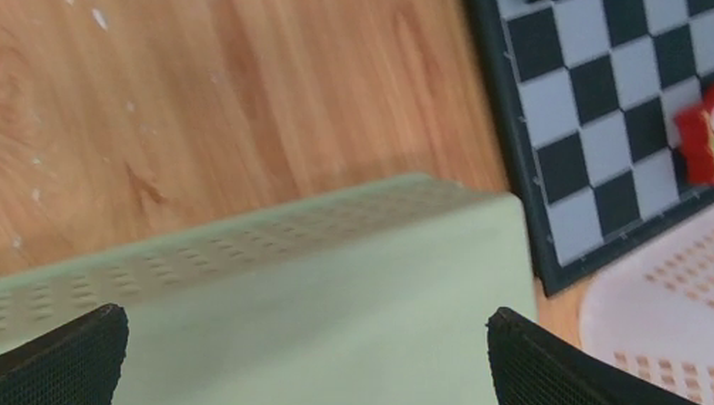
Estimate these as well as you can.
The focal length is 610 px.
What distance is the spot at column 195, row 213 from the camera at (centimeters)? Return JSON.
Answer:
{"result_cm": 28.2}
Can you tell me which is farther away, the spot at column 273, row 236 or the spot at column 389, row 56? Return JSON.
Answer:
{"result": "spot at column 389, row 56"}
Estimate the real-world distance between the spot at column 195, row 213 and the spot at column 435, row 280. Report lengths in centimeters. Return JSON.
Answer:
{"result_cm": 11.6}
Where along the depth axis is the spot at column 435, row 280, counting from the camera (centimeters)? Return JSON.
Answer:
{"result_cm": 24.3}
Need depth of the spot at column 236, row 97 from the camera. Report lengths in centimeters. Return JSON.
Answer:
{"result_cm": 28.9}
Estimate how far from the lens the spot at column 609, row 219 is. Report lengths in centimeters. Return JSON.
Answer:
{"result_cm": 37.7}
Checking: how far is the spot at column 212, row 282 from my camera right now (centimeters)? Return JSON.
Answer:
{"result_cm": 20.8}
